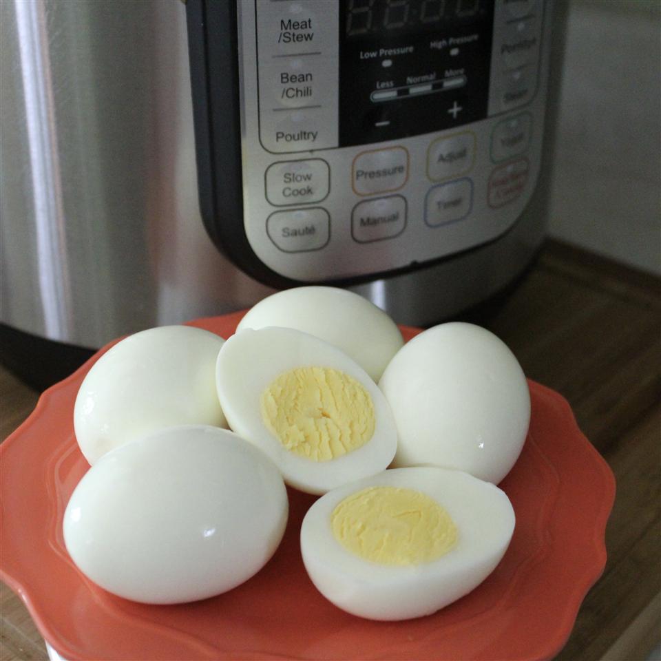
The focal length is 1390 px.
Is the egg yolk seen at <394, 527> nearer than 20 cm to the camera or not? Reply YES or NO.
NO
